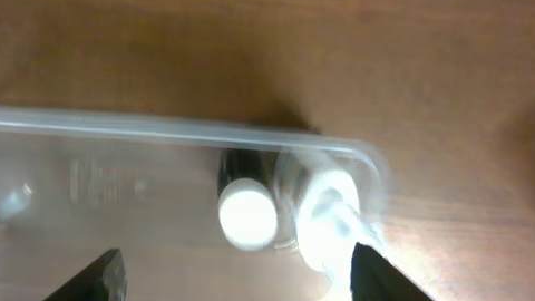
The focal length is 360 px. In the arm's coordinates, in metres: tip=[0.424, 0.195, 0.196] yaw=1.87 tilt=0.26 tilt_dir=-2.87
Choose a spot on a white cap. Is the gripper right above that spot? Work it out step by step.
White cap: at (245, 210)
Where the gripper would land: (223, 136)
Error right in the image ≈ 0.012 m
Error up in the image ≈ -0.019 m
Image right, in the arm's axes = (cos(yaw), sin(yaw)) = (cos(1.87), sin(1.87)) = (-0.295, 0.956)
Image up, in the arm's axes = (-sin(yaw), cos(yaw)) = (-0.956, -0.295)
Move = error right · image right + error up · image up = 0.012 · (-0.295, 0.956) + (-0.019) · (-0.956, -0.295) = (0.015, 0.017) m
Target = tip + move = (0.424, 0.195) + (0.015, 0.017) = (0.439, 0.212) m
Distance to move = √(0.015² + 0.017²) = 0.023 m
Lined up (within 0.02 m)? 0.023 ≥ 0.02, so no
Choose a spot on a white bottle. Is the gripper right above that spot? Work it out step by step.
White bottle: at (328, 215)
Where the gripper would land: (223, 136)
Error right in the image ≈ 0.055 m
Error up in the image ≈ -0.022 m
Image right, in the arm's axes = (cos(yaw), sin(yaw)) = (cos(1.87), sin(1.87)) = (-0.295, 0.956)
Image up, in the arm's axes = (-sin(yaw), cos(yaw)) = (-0.956, -0.295)
Move = error right · image right + error up · image up = 0.055 · (-0.295, 0.956) + (-0.022) · (-0.956, -0.295) = (0.005, 0.059) m
Target = tip + move = (0.424, 0.195) + (0.005, 0.059) = (0.429, 0.254) m
Distance to move = √(0.005² + 0.059²) = 0.059 m
Lined up (within 0.02 m)? 0.059 ≥ 0.02, so no
